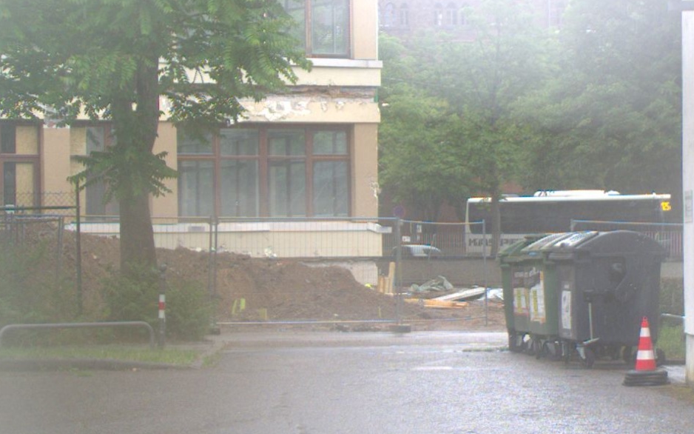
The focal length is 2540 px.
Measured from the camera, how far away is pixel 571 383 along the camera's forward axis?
79.7 ft

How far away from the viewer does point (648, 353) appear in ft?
91.0

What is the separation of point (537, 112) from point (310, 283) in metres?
23.6

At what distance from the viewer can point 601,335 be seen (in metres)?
26.7

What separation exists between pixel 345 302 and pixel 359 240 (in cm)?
1276

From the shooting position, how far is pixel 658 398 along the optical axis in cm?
2212

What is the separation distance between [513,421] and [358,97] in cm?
4669

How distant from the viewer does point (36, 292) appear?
34.0m

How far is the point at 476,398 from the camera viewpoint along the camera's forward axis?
2253 centimetres

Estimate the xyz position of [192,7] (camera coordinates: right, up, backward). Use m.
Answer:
(-1.95, 2.63, -32.16)

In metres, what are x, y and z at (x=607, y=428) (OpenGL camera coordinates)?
(1.93, -1.56, -18.77)

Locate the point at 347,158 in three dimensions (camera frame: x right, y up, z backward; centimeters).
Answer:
(0, 152, -6636)

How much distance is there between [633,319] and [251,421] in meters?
7.50

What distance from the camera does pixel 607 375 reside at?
84.5ft

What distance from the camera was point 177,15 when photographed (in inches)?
1278

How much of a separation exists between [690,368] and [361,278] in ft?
90.9

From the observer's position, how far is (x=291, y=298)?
53.2 m
